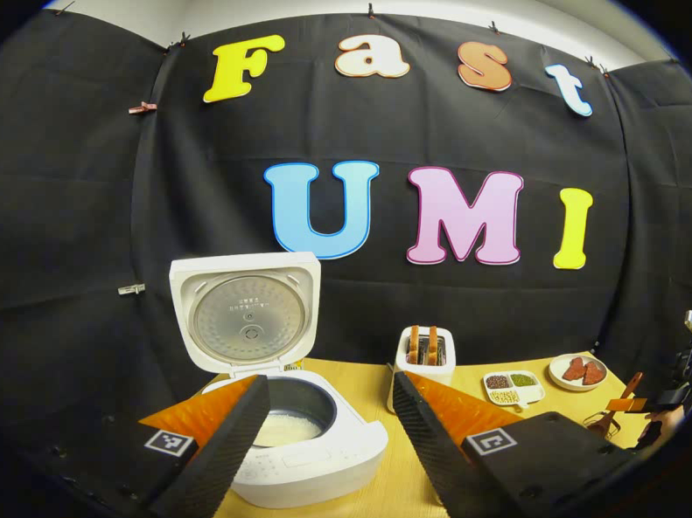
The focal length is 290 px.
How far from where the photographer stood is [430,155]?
0.721 metres

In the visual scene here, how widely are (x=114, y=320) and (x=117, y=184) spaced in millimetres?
523

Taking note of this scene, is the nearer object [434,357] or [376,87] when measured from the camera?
[434,357]

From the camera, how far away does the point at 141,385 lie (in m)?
0.734

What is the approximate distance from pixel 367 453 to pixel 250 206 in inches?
29.93

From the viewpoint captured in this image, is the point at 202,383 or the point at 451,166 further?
the point at 202,383

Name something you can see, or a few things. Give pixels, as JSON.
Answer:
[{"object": "bench", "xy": [377, 515]}, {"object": "open rice cooker", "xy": [290, 445]}]

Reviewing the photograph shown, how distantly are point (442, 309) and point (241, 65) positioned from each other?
113.9 centimetres

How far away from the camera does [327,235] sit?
781 millimetres

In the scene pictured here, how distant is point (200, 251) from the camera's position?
0.815m

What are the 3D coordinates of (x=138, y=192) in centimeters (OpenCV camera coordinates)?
(-72.5, -26.1, 75.8)

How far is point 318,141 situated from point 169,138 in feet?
1.809

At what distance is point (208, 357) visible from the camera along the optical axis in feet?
1.405

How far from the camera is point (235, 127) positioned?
29.41 inches

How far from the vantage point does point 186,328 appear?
0.381m

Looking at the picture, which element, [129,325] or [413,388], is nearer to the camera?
[413,388]

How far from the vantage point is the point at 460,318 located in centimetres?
78.0

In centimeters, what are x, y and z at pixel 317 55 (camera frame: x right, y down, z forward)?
(-8.0, -76.5, 68.9)
